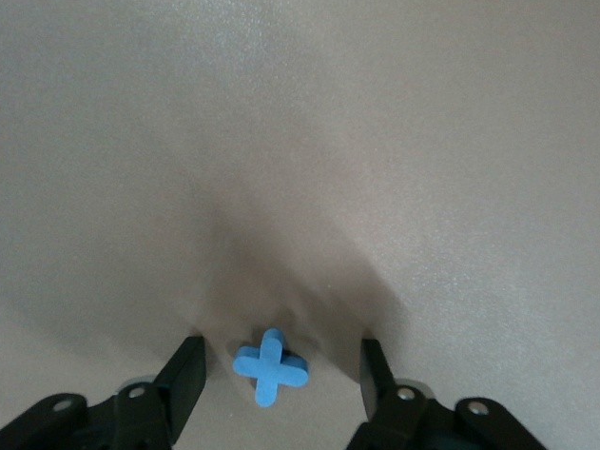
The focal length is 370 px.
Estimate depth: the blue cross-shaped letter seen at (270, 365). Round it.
Around 5 inches.
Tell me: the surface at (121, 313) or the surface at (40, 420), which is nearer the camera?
The nearer one is the surface at (40, 420).
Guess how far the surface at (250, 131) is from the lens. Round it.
Roughly 5 inches from the viewpoint.
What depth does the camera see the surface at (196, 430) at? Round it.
It's roughly 6 inches from the lens.
